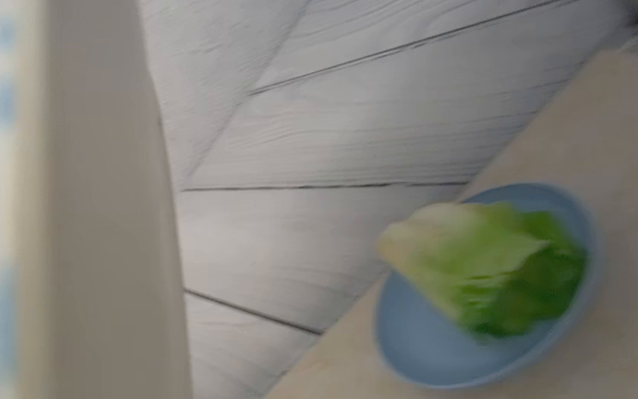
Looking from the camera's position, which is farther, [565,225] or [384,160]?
[384,160]

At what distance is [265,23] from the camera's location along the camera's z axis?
0.530m

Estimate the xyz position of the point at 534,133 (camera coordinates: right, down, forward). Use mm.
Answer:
(190, -53, 594)

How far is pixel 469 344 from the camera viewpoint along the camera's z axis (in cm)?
48.2

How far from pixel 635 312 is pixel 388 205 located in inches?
9.95

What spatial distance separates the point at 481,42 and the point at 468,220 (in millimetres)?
196

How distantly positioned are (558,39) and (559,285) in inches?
10.08

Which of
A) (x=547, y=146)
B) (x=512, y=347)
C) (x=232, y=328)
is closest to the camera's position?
(x=512, y=347)

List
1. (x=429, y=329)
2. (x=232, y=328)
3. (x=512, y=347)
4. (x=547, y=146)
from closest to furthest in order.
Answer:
(x=512, y=347) → (x=429, y=329) → (x=547, y=146) → (x=232, y=328)

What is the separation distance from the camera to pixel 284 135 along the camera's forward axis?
1.909 feet

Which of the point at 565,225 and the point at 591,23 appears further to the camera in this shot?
the point at 591,23

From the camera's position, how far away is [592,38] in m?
0.596

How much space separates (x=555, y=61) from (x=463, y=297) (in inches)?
10.29

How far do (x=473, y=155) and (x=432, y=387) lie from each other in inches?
9.87

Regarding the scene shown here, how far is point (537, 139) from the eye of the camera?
0.589 meters

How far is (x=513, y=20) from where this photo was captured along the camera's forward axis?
0.579 metres

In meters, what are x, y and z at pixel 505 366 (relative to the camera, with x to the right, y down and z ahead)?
(0.131, 0.119, 0.434)

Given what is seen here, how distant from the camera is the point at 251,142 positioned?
57.8cm

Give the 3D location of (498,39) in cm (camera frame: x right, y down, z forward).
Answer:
(15.3, -13.4, 58.4)

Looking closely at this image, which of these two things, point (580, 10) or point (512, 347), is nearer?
point (512, 347)

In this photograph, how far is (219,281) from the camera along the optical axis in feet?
2.048

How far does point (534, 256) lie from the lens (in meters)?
0.419

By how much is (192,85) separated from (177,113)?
3.0 cm
